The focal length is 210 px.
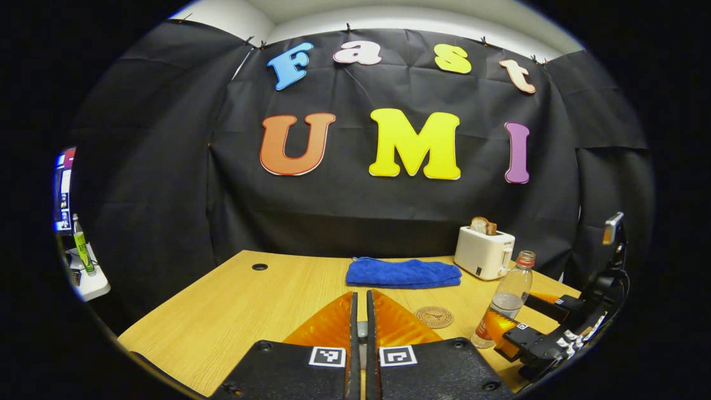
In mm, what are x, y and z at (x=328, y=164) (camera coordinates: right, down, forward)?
(-94, -142, 702)

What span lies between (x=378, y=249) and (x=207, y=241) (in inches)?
27.34

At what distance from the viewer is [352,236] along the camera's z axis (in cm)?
69.6

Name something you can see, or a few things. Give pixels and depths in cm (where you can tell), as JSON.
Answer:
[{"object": "folded blue towel", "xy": [403, 273], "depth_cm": 53.5}, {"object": "white teapot lid", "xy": [361, 330]}, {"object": "round brown cork coaster", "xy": [434, 316], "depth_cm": 34.5}, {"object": "light wooden table", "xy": [245, 307], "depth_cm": 33.3}]

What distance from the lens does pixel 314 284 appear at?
495 millimetres

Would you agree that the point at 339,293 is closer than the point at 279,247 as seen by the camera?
Yes

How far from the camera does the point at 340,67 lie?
73.8 centimetres

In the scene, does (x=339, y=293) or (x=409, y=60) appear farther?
(x=409, y=60)

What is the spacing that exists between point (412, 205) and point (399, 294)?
1.136 feet

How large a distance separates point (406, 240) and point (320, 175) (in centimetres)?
40.3

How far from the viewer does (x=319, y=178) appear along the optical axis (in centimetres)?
69.8

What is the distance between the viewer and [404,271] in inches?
21.43

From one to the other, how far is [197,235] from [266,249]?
0.31m

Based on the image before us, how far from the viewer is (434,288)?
47.9 cm

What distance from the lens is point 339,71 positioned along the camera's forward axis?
738 millimetres

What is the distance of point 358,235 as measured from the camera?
0.69 m

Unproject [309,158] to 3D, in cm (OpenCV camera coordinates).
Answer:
(-16.5, -17.1, 70.6)

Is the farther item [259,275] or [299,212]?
[299,212]
